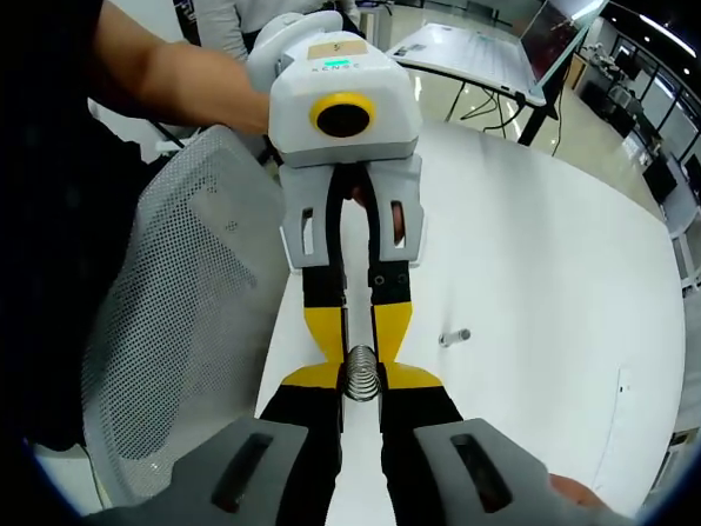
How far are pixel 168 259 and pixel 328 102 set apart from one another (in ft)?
0.648

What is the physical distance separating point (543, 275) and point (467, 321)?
0.152 metres

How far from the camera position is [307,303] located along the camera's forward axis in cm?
13.2

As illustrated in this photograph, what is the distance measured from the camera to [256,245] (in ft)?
0.933

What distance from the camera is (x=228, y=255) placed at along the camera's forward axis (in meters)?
0.251

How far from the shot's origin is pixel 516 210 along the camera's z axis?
325mm

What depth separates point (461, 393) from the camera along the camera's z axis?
0.230m

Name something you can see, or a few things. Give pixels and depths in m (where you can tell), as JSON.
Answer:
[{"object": "grey mesh chair", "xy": [180, 283]}, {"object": "spring", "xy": [364, 373], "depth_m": 0.106}]

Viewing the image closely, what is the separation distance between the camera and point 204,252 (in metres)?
0.220

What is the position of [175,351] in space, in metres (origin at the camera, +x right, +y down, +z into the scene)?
(-0.173, 0.089, 0.191)

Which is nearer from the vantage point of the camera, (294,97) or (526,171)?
(294,97)

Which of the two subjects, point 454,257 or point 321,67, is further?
point 454,257

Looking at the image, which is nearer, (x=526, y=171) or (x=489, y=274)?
(x=489, y=274)

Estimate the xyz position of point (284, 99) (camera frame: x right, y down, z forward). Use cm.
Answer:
(-2.6, -6.2, 7.8)

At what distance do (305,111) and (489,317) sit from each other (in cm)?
28.9

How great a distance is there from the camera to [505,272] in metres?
0.286

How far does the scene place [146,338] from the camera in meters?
0.159

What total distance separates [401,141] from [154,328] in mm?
245
